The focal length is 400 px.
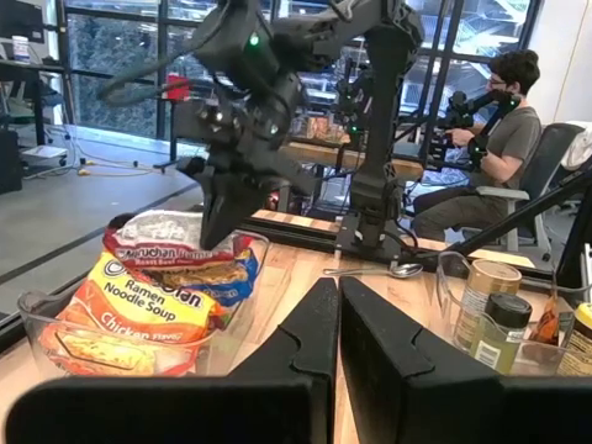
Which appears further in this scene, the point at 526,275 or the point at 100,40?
the point at 100,40

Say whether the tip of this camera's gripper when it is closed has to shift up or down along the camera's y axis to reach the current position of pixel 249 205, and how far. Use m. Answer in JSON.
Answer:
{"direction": "up", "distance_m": 0.037}

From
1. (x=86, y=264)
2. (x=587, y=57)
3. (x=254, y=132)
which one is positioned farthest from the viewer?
(x=587, y=57)

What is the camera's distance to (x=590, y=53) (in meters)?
3.40

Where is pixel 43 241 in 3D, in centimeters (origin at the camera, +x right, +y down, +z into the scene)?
(-157.0, 11.9, 249.9)

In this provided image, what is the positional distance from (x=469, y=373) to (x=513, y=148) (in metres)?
2.04

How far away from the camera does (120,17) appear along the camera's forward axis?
14.577 ft

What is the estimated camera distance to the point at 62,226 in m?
2.73

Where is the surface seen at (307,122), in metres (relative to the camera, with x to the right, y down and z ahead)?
(0.065, -0.551, 2.224)

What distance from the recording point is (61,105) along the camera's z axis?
4.59 m

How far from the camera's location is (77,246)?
247.9cm

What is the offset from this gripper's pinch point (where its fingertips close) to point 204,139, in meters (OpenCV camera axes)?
(-0.099, -0.097, 0.268)

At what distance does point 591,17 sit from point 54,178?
16.215 ft

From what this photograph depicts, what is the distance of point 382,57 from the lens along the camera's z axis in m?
0.63

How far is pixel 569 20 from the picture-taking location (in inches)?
133.44

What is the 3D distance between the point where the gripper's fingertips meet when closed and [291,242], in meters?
0.68

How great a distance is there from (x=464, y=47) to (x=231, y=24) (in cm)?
400.9

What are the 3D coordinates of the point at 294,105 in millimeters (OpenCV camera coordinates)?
(-2, -124, 428)

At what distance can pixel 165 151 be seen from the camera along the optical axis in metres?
4.74

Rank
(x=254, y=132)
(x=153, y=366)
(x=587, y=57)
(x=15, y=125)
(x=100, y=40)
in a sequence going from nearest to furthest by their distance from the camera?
(x=153, y=366) < (x=254, y=132) < (x=587, y=57) < (x=15, y=125) < (x=100, y=40)

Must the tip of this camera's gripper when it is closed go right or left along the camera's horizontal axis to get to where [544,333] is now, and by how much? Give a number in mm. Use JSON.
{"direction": "right", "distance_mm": 300}

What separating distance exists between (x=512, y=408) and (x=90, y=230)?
305.2 cm

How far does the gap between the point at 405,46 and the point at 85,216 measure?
9.499ft

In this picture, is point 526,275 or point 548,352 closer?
point 548,352

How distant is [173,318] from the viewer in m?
0.35

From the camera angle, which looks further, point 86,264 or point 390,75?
point 86,264

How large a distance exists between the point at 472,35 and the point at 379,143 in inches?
145.93
